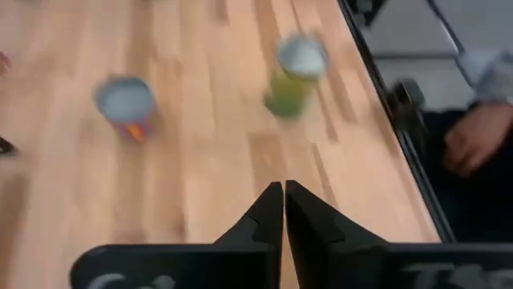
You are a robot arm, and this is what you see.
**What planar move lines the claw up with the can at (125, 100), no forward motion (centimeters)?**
16.4 cm left; 0.5 cm up.

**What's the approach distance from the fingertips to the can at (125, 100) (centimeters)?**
19.8 cm.

